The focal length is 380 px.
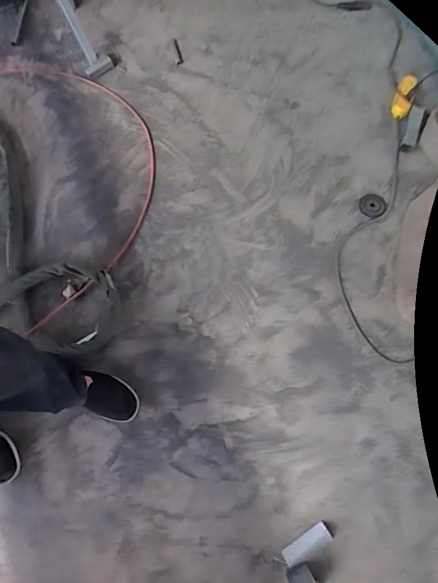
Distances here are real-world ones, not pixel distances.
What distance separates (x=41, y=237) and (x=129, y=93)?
0.580 meters

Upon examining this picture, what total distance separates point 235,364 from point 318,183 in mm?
627

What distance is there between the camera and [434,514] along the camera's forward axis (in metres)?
0.974

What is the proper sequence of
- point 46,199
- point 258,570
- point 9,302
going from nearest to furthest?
1. point 258,570
2. point 9,302
3. point 46,199

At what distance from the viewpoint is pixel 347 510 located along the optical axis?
990 millimetres

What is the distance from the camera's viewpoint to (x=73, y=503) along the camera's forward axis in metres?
1.029

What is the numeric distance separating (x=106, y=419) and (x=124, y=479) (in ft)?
0.548

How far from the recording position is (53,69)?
1392 millimetres

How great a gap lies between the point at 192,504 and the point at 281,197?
932 millimetres

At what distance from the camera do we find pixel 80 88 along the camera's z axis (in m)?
1.353

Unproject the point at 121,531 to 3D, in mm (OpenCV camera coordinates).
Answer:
(-256, 629, 1003)

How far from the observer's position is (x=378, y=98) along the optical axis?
4.245 feet

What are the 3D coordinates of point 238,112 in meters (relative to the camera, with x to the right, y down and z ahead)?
(0.067, -0.609, 1.306)

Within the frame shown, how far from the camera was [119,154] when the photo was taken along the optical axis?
132.3 cm

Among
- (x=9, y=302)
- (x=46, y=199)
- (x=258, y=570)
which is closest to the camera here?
(x=258, y=570)

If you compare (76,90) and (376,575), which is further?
(76,90)

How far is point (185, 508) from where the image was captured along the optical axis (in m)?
1.010

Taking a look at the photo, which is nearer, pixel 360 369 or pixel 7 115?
pixel 360 369

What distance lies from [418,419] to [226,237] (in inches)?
29.43

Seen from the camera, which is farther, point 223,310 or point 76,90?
point 76,90

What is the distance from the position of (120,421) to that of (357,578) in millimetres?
726

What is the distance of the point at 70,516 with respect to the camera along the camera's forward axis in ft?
3.350

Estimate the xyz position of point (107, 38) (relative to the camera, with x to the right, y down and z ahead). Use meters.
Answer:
(-0.433, -0.984, 1.487)
